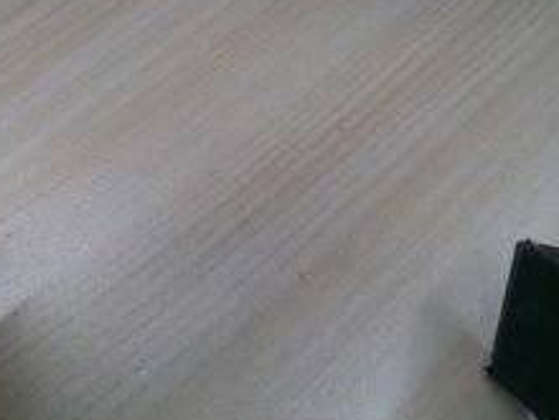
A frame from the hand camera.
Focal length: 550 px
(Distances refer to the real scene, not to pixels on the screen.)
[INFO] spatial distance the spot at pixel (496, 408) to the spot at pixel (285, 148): 0.063 m
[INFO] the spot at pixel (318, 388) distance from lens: 0.099 m
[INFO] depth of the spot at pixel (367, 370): 0.102 m
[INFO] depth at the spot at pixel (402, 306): 0.109 m
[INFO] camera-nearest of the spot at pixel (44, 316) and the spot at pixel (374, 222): the spot at pixel (44, 316)
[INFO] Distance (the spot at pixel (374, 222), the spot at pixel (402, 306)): 0.018 m
